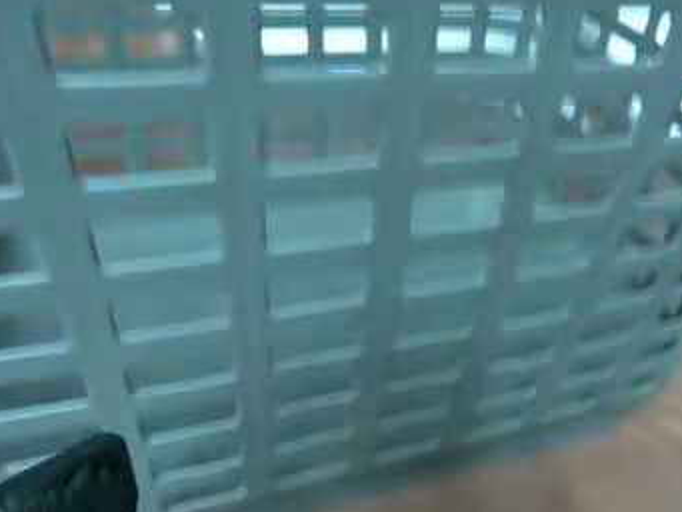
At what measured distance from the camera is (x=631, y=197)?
0.17 m

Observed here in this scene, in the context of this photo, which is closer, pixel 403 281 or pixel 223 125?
pixel 223 125

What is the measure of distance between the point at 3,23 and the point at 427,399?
0.16m

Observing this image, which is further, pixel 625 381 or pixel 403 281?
pixel 625 381

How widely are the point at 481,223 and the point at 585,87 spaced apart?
44 mm

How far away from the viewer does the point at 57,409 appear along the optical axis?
0.17 meters

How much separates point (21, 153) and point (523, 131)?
0.10 meters

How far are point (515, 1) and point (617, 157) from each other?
58 mm

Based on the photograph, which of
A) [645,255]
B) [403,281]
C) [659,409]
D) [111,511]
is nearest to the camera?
[111,511]

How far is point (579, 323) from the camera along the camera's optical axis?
210mm

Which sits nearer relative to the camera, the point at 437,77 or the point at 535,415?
the point at 437,77

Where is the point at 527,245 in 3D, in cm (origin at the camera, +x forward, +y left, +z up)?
(17.5, -5.2, 0.3)

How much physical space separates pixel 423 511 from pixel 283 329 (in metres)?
0.14

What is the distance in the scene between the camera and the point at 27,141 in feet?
0.41

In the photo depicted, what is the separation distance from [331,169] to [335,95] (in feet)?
0.06

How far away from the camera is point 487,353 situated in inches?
8.14

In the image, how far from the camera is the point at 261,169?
0.453 feet

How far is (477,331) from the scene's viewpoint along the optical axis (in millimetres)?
196

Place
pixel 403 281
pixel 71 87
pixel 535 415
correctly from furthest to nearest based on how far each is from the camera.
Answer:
pixel 535 415 → pixel 403 281 → pixel 71 87

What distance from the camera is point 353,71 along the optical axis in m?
0.13

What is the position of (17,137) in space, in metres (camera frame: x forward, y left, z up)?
(0.123, 0.056, 0.021)

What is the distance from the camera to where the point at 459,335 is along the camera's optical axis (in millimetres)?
195

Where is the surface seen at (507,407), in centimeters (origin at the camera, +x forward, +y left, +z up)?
(23.6, -6.2, -5.6)
